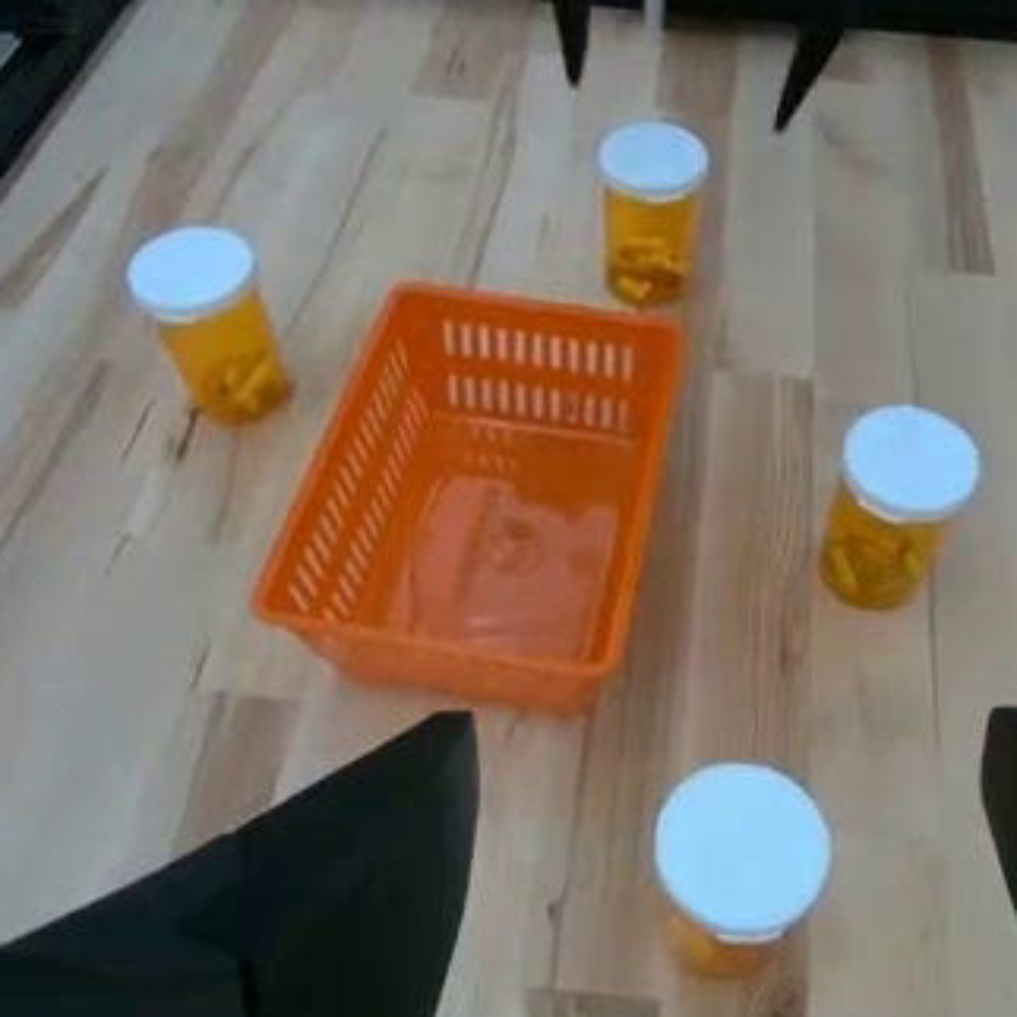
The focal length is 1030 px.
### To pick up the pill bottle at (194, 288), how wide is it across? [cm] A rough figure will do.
Looks like 4 centimetres.

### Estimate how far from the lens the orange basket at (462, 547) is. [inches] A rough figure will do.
Roughly 15 inches.

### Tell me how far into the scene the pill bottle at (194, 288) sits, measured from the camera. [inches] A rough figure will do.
Estimated at 15 inches.

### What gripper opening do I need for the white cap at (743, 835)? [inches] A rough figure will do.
2 inches wide.

